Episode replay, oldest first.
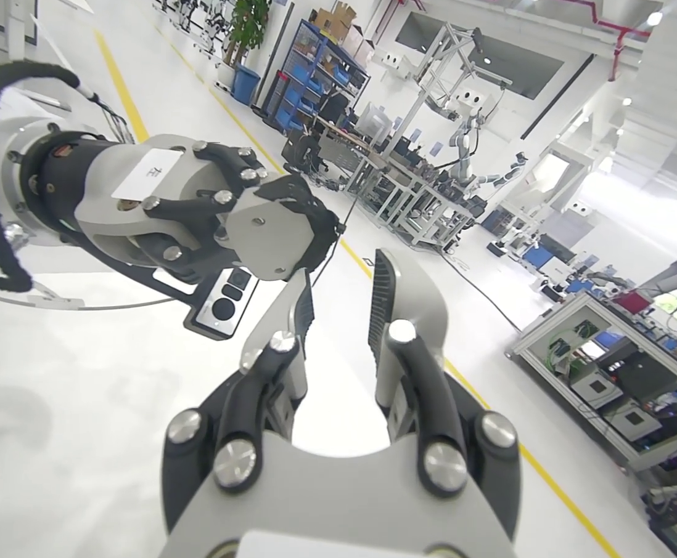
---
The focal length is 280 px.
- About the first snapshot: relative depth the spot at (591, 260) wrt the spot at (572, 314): 2.53 metres
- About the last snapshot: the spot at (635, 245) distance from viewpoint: 4.65 metres
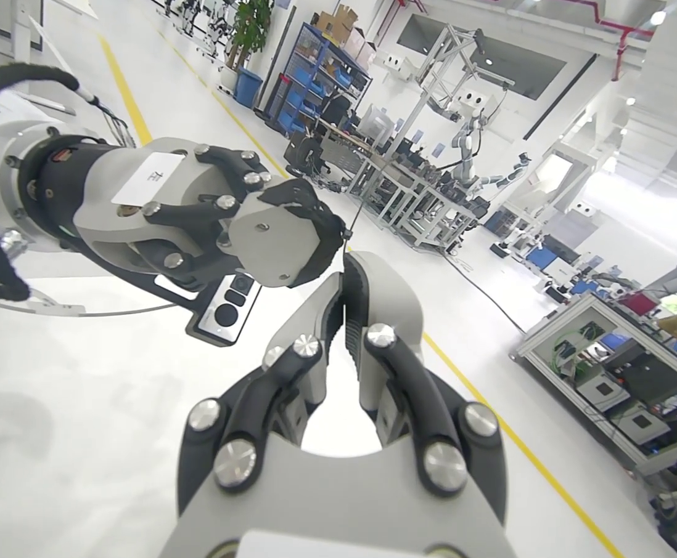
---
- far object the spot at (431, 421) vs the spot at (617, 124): the spot at (617, 124)
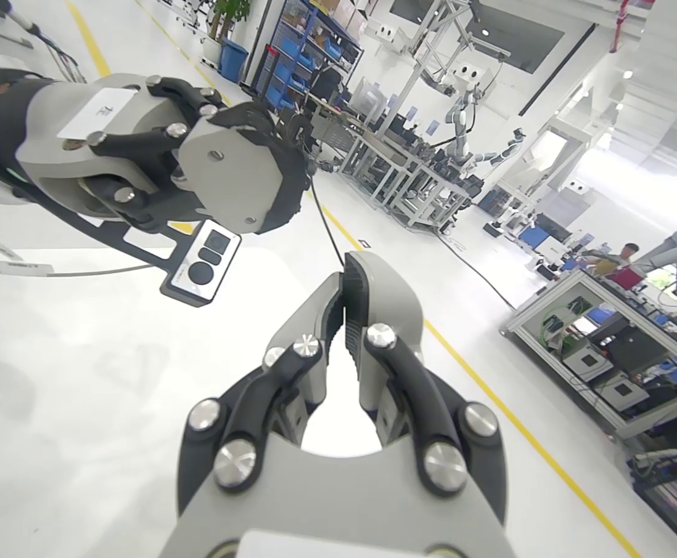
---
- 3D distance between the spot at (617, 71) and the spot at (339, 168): 5.02 metres
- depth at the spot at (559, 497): 1.57 metres
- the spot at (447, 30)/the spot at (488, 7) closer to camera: the spot at (447, 30)
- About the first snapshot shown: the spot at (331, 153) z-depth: 4.11 metres
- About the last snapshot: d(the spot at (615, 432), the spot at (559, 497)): 1.40 metres
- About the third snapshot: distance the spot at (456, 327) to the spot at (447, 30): 3.79 metres
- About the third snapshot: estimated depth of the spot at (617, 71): 4.42 metres
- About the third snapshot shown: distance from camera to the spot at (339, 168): 4.18 metres
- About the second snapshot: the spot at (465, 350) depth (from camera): 2.43 metres
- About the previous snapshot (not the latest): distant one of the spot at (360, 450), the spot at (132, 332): the spot at (360, 450)
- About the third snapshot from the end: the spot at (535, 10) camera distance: 4.56 metres
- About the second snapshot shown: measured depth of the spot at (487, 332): 3.07 metres
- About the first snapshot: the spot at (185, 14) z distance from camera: 5.33 metres
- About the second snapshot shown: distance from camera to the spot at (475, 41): 3.25 metres
